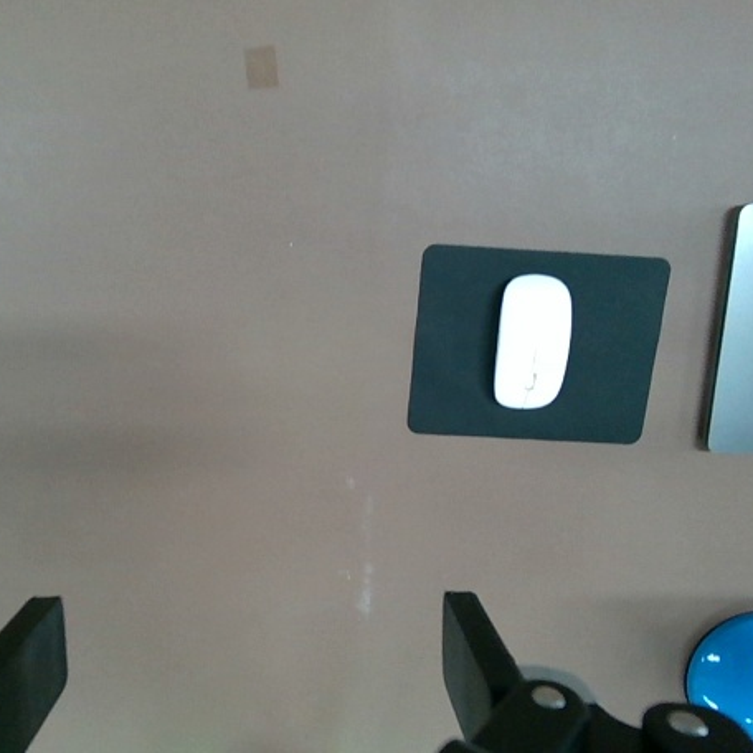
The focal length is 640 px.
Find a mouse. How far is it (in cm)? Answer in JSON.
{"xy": [535, 299], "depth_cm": 51.7}
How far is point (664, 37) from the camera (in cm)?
48.8
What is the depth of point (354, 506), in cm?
57.3
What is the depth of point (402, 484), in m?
0.568
